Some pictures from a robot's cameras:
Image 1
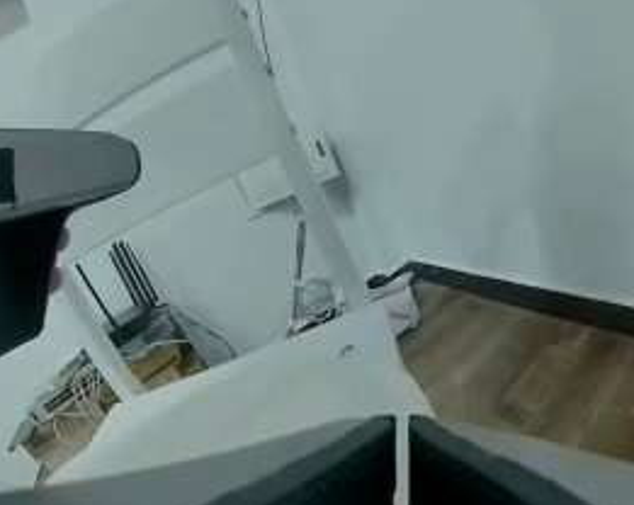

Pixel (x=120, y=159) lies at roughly 5.7 in from the camera.
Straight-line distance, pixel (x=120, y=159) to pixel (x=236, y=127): 8.8 in.
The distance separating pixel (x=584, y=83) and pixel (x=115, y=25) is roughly 24.7 in.
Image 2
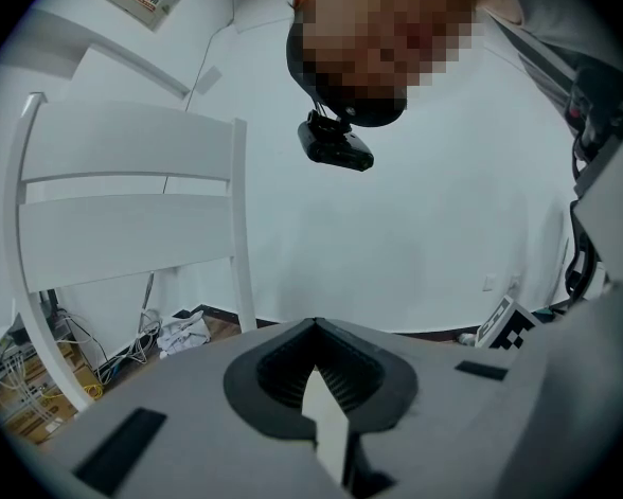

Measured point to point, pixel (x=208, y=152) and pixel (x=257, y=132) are 24.7 in apart.
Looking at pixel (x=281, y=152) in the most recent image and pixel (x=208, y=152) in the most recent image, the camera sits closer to pixel (x=208, y=152) in the most recent image.
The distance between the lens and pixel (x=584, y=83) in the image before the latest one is 17.4 in.
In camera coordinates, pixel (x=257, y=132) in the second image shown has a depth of 25.3 in.
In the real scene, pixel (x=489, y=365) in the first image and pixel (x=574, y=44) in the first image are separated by 26.4 in, point to point.
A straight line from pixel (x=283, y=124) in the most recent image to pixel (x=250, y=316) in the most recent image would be 30.7 in long.
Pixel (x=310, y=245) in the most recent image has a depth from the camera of 28.1 in.
